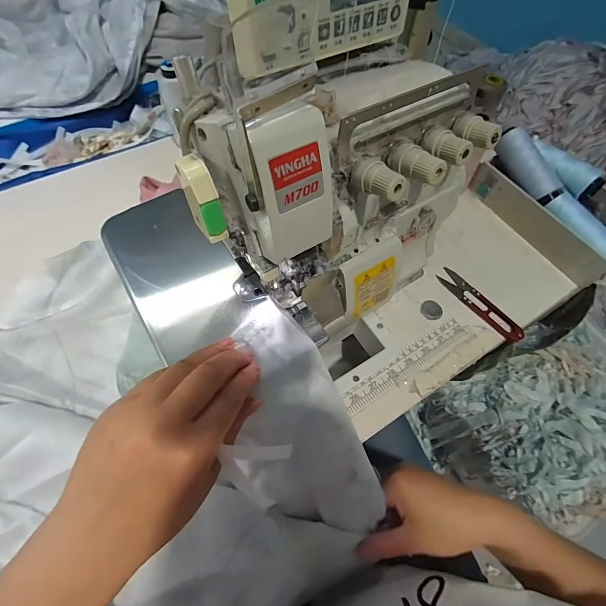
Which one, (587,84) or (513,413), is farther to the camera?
(587,84)

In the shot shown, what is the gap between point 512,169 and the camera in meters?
0.46

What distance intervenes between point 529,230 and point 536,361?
42.5 cm

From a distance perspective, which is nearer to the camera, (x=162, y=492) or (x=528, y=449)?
(x=162, y=492)

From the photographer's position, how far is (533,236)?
459 millimetres

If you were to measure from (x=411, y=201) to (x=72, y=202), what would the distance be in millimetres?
499

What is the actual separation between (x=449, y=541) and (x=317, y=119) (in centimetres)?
36.2

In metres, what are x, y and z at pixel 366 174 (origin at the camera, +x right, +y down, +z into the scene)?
(0.043, -0.087, 0.224)

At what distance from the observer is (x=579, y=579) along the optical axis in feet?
0.95

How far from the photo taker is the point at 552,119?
5.410ft

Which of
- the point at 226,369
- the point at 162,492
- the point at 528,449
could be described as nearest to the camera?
the point at 162,492

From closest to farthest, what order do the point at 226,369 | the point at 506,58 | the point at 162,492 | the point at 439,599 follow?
the point at 162,492
the point at 226,369
the point at 439,599
the point at 506,58

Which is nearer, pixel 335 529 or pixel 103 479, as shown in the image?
pixel 103 479

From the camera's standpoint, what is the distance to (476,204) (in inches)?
19.53

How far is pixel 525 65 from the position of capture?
1.72 m

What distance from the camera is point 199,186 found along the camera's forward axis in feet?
0.65

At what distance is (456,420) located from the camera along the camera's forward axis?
81.0 centimetres

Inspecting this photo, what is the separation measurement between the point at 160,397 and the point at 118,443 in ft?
0.10

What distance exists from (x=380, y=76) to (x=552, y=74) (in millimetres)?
2039

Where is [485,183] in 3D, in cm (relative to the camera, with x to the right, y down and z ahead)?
(26.4, -17.3, 48.1)

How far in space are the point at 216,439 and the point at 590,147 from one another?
2.15 meters

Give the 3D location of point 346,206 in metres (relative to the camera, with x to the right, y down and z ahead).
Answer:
(0.033, -0.073, 0.253)

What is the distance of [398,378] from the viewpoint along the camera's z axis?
36.7 cm
